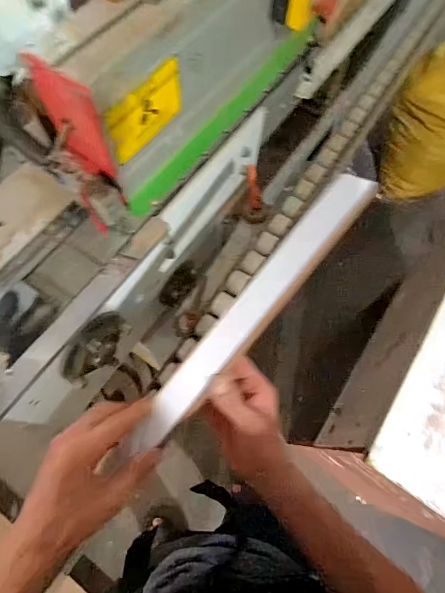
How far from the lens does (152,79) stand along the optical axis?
0.397 metres

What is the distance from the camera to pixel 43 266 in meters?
0.528

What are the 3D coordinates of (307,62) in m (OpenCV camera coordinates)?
(0.174, -0.478, 0.742)

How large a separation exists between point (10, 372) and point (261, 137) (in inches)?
24.57

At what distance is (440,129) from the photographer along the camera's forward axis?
1.656 meters

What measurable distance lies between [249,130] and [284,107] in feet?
0.553

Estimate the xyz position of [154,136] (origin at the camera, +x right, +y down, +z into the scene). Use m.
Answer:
(-0.087, -0.203, 0.460)

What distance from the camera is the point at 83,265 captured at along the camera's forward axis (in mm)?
532

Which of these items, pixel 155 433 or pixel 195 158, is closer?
pixel 155 433

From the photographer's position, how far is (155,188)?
532 mm

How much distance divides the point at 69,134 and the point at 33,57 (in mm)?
76

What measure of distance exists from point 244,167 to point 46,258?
0.425 m

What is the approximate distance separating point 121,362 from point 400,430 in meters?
0.550

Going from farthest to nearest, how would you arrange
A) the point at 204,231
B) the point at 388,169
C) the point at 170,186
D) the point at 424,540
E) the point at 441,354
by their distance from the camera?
the point at 388,169 > the point at 424,540 > the point at 204,231 > the point at 441,354 > the point at 170,186

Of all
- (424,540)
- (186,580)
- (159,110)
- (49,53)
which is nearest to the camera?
(49,53)

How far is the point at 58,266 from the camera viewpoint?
527 millimetres

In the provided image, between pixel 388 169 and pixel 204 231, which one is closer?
pixel 204 231

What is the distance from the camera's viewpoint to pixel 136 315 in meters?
0.724

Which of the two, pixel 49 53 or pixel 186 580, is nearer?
pixel 49 53

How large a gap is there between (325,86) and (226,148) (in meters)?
0.589

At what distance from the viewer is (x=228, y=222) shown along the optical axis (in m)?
0.786

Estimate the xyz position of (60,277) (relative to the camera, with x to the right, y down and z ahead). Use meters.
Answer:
(-0.231, -0.027, 0.518)

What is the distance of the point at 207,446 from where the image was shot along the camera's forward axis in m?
0.598
